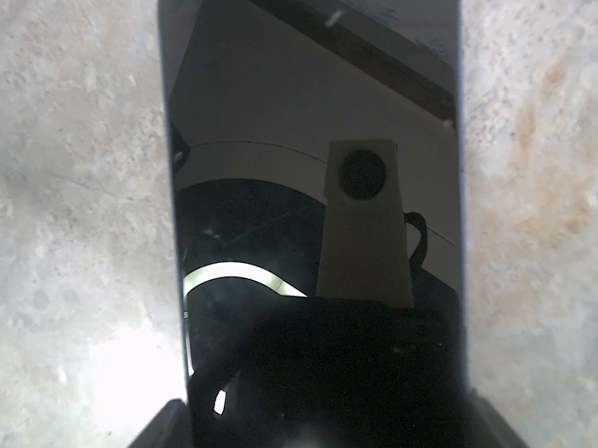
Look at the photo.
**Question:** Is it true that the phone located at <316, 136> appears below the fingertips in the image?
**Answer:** no

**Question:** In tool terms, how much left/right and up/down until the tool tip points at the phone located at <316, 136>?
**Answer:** 0.1 cm left and 6.2 cm up

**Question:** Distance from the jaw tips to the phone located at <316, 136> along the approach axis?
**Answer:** 2.5 cm

